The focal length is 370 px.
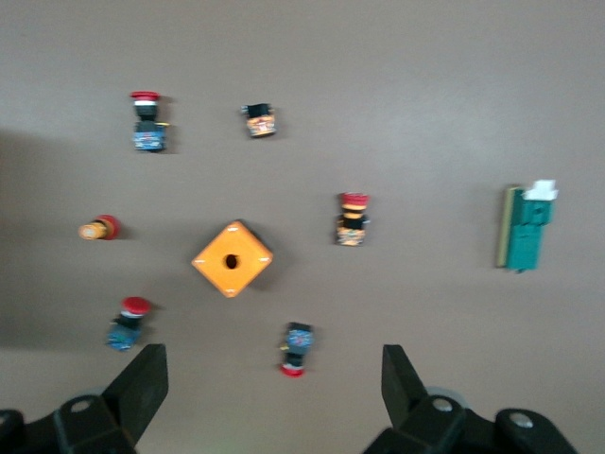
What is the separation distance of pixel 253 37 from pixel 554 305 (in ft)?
2.014

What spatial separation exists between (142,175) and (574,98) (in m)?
0.639

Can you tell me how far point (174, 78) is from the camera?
1.688 ft

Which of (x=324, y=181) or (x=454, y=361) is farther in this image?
(x=454, y=361)

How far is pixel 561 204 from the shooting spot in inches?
21.72

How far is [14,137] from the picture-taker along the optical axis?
52.7 cm

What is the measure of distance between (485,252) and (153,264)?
51.2cm

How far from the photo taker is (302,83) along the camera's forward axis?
518 millimetres

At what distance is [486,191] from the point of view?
54.7cm

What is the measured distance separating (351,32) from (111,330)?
55.8 centimetres

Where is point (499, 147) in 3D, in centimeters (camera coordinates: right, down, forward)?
(28.6, -12.4, 53.6)

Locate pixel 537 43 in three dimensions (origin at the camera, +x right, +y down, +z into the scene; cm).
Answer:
(32.7, -26.4, 51.2)

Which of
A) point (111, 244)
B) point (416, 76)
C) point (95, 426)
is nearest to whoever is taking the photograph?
point (95, 426)

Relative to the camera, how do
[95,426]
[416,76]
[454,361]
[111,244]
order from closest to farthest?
[95,426] → [416,76] → [111,244] → [454,361]

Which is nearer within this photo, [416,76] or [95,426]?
[95,426]

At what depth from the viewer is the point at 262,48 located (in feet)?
1.670

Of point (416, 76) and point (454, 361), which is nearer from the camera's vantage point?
point (416, 76)

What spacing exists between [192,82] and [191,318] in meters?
0.354

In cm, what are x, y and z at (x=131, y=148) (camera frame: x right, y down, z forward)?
(-25.3, -12.0, 53.1)

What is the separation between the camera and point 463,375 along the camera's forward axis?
59.9 cm

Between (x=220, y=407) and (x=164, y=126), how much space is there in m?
0.454

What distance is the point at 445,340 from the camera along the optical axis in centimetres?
58.8

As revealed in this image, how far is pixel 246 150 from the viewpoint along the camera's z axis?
1.749 ft
